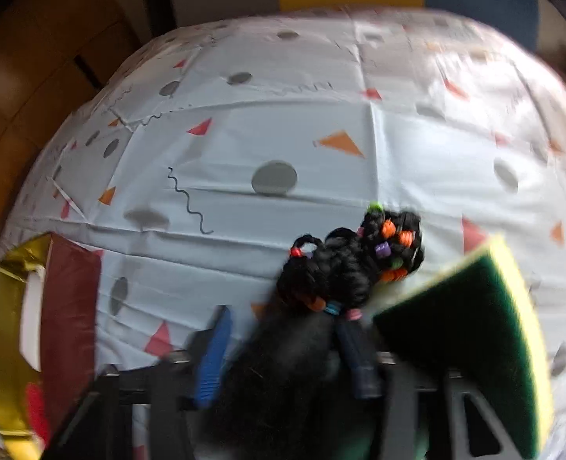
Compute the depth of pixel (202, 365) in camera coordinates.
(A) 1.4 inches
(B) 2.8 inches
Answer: (B)
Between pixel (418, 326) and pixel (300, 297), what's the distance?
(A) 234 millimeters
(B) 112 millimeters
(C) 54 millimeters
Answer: (C)
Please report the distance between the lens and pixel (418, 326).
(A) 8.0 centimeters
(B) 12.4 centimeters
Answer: (A)
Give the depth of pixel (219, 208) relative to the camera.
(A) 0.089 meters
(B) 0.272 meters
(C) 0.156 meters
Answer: (C)
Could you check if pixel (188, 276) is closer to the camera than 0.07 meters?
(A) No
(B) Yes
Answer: (A)
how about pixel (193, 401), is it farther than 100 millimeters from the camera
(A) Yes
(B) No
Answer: (B)
